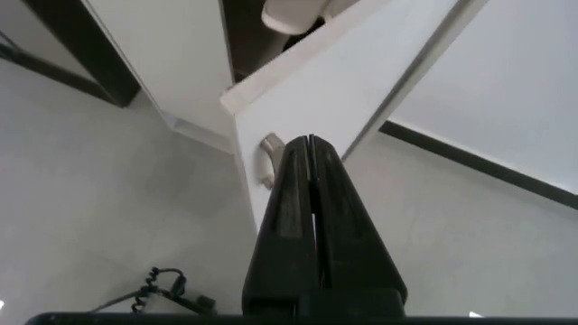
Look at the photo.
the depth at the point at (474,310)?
About 999mm from the camera.
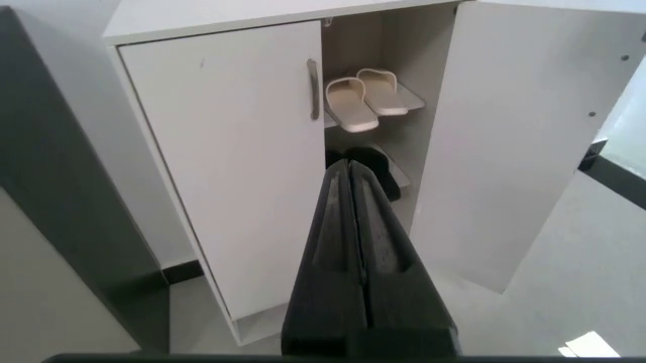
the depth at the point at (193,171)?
About 461mm from the camera.
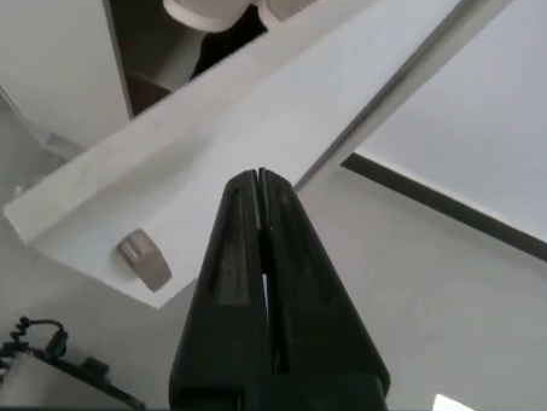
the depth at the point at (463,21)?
About 268mm from the camera.
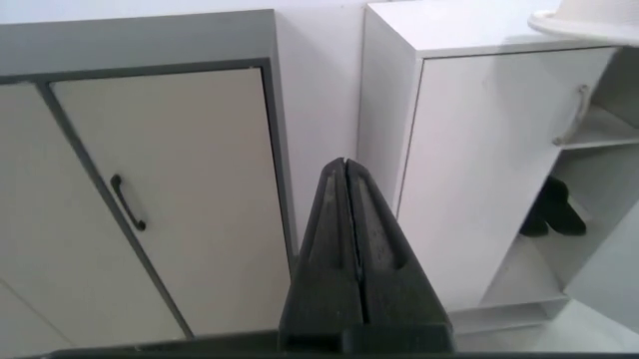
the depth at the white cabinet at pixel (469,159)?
About 451mm from the camera.
